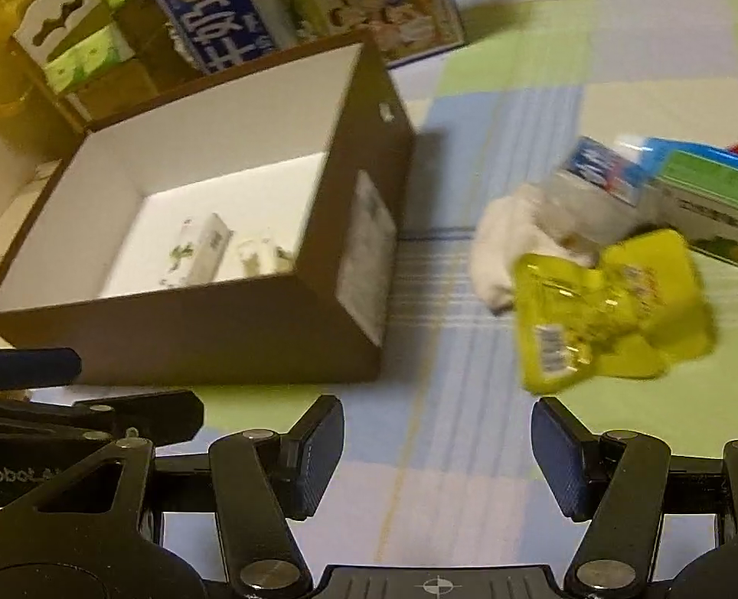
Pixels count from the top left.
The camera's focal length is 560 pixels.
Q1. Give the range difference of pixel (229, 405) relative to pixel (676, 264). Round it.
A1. 14 centimetres

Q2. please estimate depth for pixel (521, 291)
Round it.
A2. 32 centimetres

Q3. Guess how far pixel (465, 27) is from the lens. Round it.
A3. 59 centimetres

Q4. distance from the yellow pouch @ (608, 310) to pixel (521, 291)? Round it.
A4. 5 centimetres

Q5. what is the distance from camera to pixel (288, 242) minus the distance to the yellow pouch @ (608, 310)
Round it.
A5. 19 centimetres

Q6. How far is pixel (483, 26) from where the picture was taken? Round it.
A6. 58 centimetres

